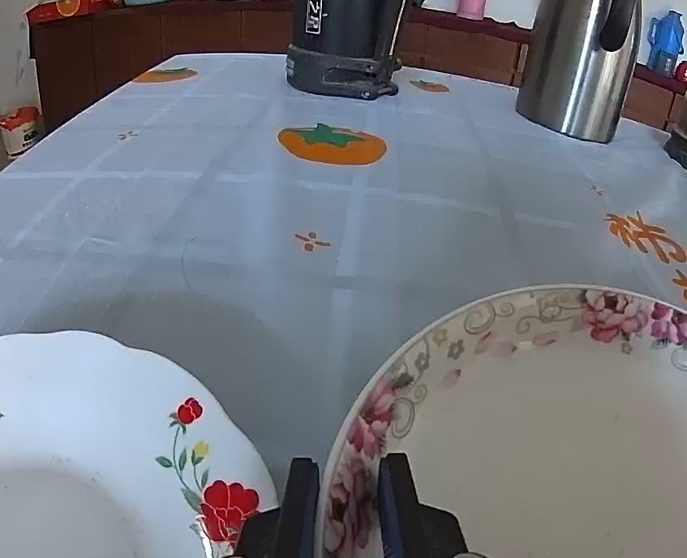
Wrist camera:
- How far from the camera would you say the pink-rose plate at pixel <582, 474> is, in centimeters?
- 14.0 centimeters
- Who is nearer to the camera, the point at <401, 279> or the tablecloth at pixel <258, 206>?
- the point at <401, 279>
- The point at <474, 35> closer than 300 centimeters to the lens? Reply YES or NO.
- YES
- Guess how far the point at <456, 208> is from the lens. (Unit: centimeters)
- 32.6 centimeters
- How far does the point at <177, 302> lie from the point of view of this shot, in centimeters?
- 22.5 centimeters
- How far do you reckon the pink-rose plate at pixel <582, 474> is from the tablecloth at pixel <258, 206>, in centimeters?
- 23.5 centimeters
